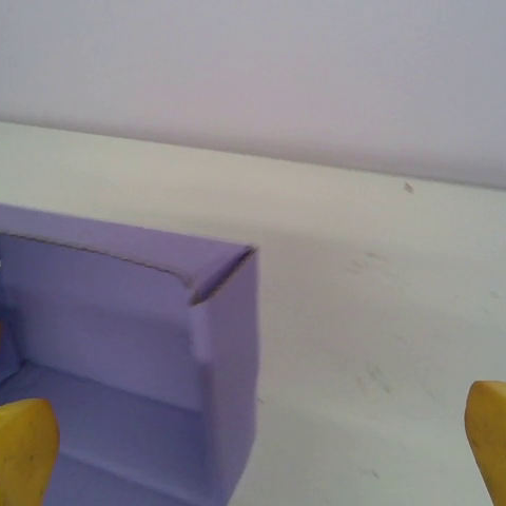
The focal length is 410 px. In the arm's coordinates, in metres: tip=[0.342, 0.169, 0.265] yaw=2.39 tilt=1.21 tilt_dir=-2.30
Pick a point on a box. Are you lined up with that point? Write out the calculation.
Box: at (78, 343)
Going straight down, the gripper lands: below the image
Gap right in the image ~ -0.105 m
Gap up in the image ~ 0.086 m
Image right, in the arm's axes = (cos(yaw), sin(yaw)) = (cos(2.39), sin(2.39)) = (-0.731, 0.683)
Image up, in the arm's axes = (-sin(yaw), cos(yaw)) = (-0.683, -0.731)
Move = gap right * image right + gap up * image up = -0.105 * (-0.731, 0.683) + 0.086 * (-0.683, -0.731) = (0.018, -0.135) m
Goal = tip + move = (0.342, 0.169) + (0.018, -0.135) = (0.360, 0.034) m
Distance to move = sqrt(0.018**2 + (-0.135)**2) = 0.136 m
Lined up (within 0.02 m)? 0.136 >= 0.02, so no
